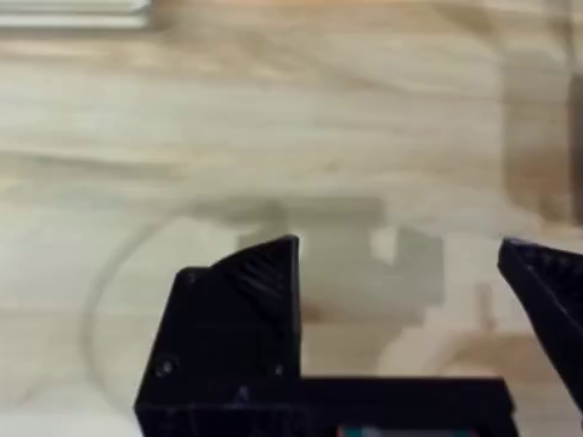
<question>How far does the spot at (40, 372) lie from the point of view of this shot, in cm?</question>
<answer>Around 38.0 cm</answer>
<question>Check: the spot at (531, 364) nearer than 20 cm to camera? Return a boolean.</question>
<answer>False</answer>
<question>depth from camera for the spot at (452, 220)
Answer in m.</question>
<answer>Around 0.415 m</answer>
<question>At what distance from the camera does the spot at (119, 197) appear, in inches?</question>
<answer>Around 15.7 in</answer>
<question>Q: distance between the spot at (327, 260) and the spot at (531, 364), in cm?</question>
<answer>Around 21.5 cm</answer>
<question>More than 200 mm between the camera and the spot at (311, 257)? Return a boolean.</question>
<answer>True</answer>
